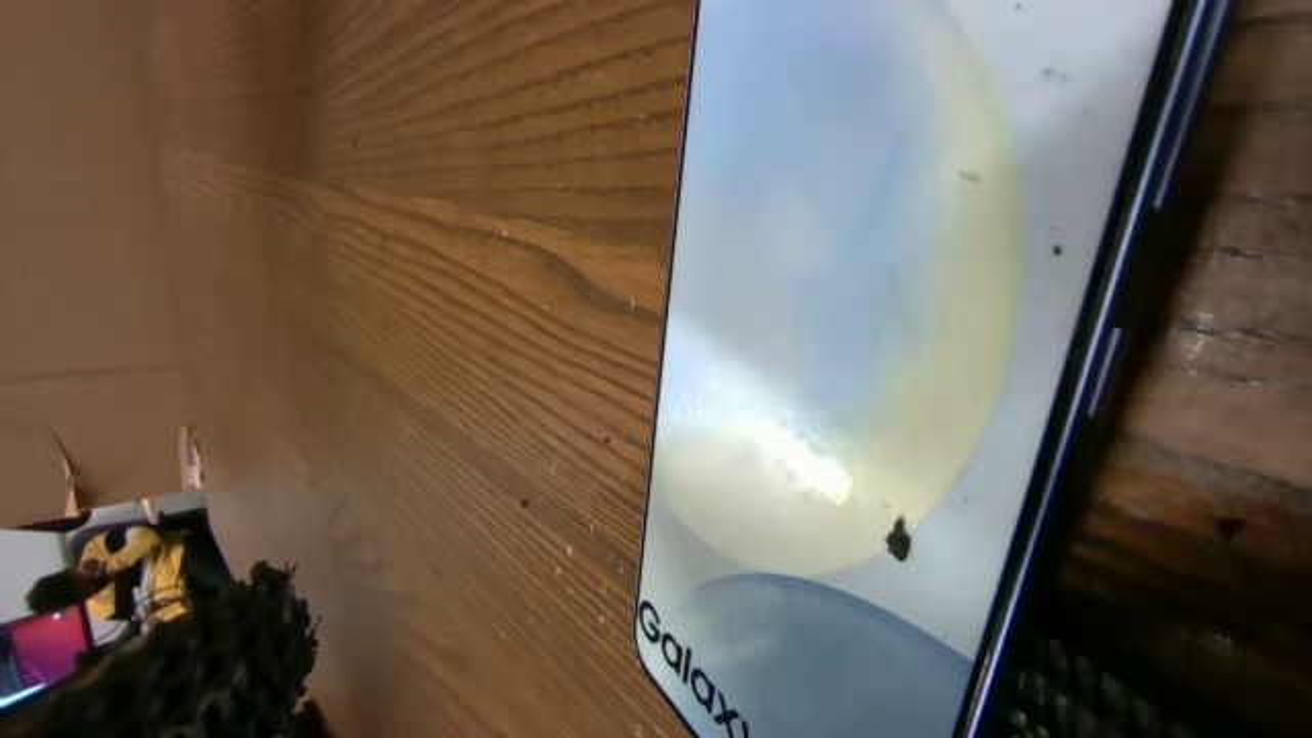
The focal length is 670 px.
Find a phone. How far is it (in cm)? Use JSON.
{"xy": [935, 140], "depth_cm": 8.3}
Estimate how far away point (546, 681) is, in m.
0.200
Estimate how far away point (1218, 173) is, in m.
0.070
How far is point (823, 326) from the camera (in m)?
0.100
